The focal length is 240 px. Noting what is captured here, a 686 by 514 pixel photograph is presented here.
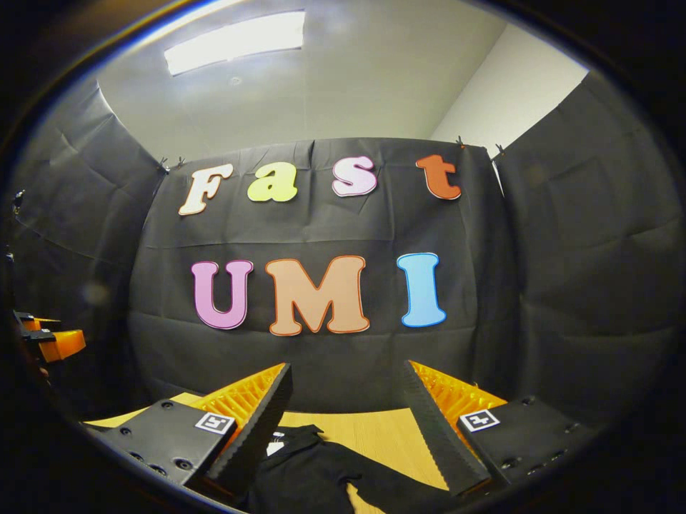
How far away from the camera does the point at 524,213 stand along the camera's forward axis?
86.4 cm

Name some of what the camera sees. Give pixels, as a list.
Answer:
- small white tag (276, 447)

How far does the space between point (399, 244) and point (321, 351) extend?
527 mm

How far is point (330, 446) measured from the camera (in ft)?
1.133

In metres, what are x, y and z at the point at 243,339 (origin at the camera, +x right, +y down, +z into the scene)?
(-0.365, 0.333, 0.754)

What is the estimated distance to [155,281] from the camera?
2.768 ft

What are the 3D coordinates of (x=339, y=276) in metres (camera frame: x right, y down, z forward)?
(-0.013, 0.077, 0.833)

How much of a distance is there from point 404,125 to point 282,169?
166.8cm

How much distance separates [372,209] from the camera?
0.930 meters

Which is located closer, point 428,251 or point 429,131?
point 428,251

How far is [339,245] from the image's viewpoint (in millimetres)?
877

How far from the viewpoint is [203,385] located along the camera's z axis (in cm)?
67.9

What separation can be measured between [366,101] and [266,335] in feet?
6.999

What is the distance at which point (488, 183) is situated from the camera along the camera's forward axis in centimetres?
98.2

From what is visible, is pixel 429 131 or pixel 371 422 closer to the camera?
pixel 371 422

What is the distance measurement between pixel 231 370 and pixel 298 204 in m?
0.798

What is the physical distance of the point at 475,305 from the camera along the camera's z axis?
31.20 inches
